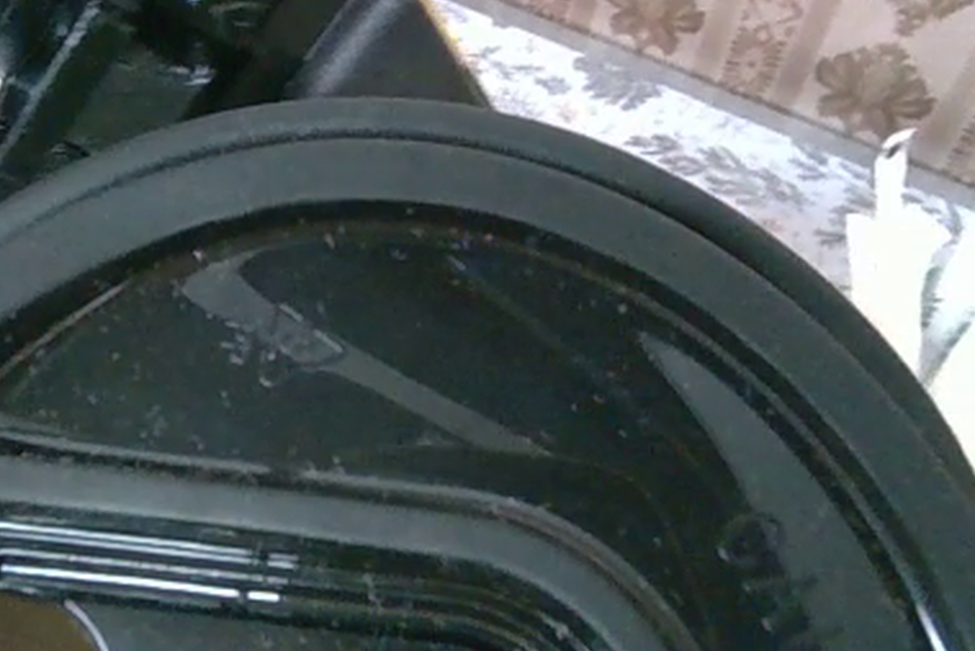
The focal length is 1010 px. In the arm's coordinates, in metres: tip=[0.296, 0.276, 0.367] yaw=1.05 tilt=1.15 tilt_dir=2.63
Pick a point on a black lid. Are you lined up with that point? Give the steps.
Black lid: pixel (361, 451)
Going straight down, the gripper lands at: (354, 600)
Error right in the image: about 0.001 m
Error up in the image: about 0.003 m
Image right, in the arm's axes = (cos(yaw), sin(yaw)) = (cos(1.05), sin(1.05)) = (0.498, 0.867)
Image up, in the arm's axes = (-sin(yaw), cos(yaw)) = (-0.867, 0.498)
Move = error right * image right + error up * image up = 0.001 * (0.498, 0.867) + 0.003 * (-0.867, 0.498) = (-0.002, 0.002) m
Target = tip + move = (0.296, 0.276) + (-0.002, 0.002) = (0.294, 0.278) m
Distance to move = sqrt((-0.002)^2 + 0.002^2) = 0.003 m
Lined up (within 0.02 m)? 0.003 < 0.02, so yes
